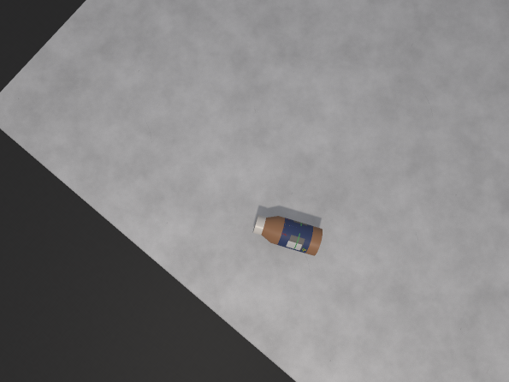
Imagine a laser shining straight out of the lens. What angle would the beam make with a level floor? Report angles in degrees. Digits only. 81
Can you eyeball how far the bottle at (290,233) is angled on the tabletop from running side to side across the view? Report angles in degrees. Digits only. 16
